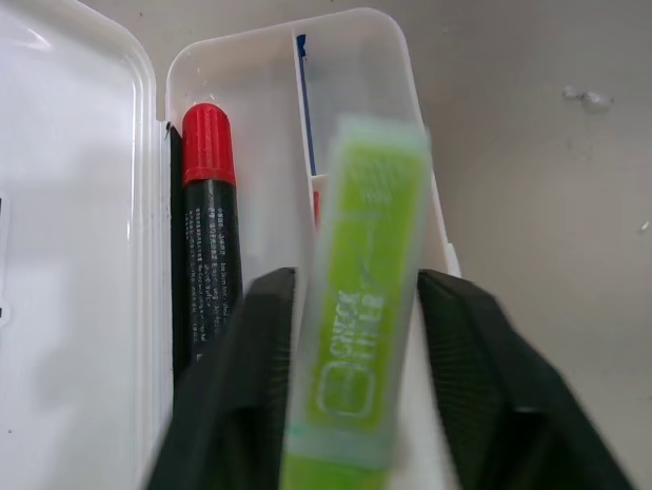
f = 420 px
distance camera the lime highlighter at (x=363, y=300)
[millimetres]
93 mm
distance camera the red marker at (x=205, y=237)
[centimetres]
12.9 cm
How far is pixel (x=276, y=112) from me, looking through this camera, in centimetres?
16.1 cm
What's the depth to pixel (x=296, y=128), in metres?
0.157 m
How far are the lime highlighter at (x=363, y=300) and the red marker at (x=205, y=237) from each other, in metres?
0.060 m
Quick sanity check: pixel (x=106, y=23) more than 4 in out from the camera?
Yes
